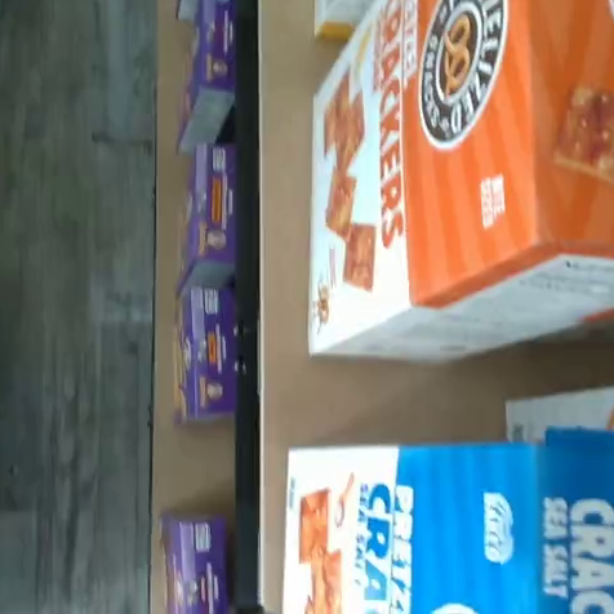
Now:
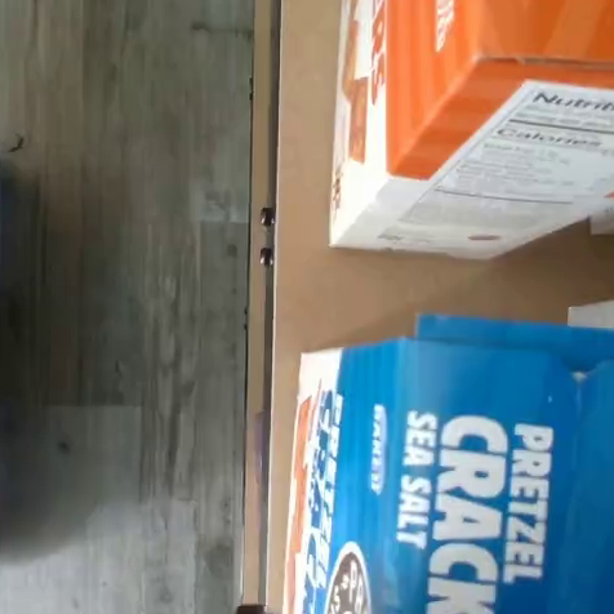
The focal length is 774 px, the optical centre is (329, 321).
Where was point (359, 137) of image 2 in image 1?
[362, 269]
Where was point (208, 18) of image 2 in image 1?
[109, 129]
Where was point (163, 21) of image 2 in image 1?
[63, 130]
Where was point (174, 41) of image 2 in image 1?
[75, 149]
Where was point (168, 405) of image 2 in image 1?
[66, 510]
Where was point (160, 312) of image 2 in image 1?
[58, 414]
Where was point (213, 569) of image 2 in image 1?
out of view
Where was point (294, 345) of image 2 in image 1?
[282, 443]
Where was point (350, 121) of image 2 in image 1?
[345, 255]
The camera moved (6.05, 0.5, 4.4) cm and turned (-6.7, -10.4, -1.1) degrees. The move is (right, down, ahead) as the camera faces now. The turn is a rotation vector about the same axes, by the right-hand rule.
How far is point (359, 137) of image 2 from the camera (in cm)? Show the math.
Match in image 1: (362, 269)
Lens distortion: small
Corrected for the turn = (362, 269) rotated by (6.7, 10.4, 1.1) degrees = (509, 176)
Shift in x = 509 − 359 = 150 px
Pixels from centre = 509 − 329 = 180 px
Depth = (focal length × move right − pixels from centre × move ahead) ÷ shift = (774 × 6.05 − 180 × 4.4) ÷ 150 = (4682.7 − 792) ÷ 150 = 3890.7 ÷ 150 = 25.9 cm
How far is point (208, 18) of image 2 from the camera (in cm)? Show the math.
Match in image 1: (109, 129)
Lens distortion: small
Corrected for the turn = (109, 129) rotated by (6.7, 10.4, 1.1) degrees = (254, 35)
Shift in x = 254 − 208 = 46 px
Pixels from centre = 254 − 329 = -75 px
Depth = (focal length × move right − pixels from centre × move ahead) ÷ shift = (774 × 6.05 − (-75) × 4.4) ÷ 46 = (4682.7 − (-330)) ÷ 46 = 5012.7 ÷ 46 = 109.0 cm
